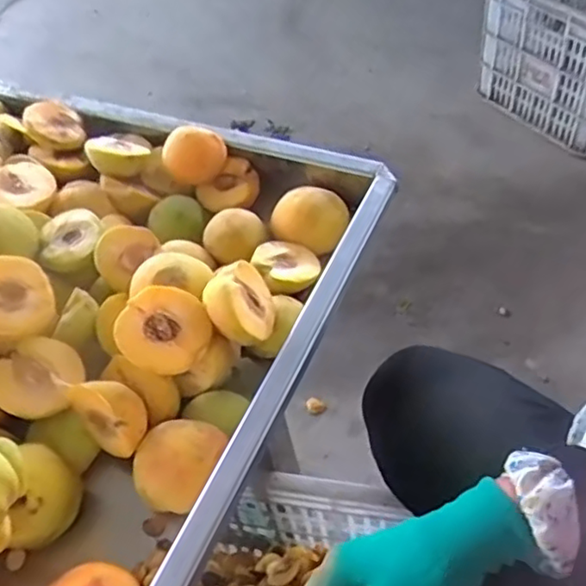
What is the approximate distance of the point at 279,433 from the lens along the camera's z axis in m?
0.60

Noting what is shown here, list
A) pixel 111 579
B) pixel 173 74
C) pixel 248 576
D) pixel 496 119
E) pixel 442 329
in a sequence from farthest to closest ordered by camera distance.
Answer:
1. pixel 173 74
2. pixel 496 119
3. pixel 442 329
4. pixel 248 576
5. pixel 111 579

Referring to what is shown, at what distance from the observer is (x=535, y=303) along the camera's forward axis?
41.02 inches

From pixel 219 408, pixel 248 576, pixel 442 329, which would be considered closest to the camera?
pixel 219 408

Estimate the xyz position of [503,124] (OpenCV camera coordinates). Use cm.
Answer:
(44.9, -35.6, 133.4)

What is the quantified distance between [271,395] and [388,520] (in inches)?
8.98

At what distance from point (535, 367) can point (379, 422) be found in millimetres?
480

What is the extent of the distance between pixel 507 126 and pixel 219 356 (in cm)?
104.4

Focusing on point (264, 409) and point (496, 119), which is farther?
point (496, 119)

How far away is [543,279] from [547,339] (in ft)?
0.46

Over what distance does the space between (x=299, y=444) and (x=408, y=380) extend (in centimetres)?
39.7

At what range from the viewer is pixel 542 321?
1.01 meters

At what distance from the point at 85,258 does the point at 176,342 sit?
137mm

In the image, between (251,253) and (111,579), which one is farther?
(251,253)

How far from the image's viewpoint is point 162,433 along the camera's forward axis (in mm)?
467

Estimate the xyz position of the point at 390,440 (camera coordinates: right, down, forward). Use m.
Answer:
(0.093, 0.141, 0.586)

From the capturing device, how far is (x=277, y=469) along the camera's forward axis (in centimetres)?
61.6

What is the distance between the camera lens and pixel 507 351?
0.99m

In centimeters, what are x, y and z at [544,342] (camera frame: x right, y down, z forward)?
(40.8, 8.1, 98.6)

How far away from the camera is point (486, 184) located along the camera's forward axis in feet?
3.99

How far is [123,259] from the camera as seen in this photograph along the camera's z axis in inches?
22.10

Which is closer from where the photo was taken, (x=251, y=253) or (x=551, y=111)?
(x=251, y=253)

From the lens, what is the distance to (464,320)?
3.405 feet
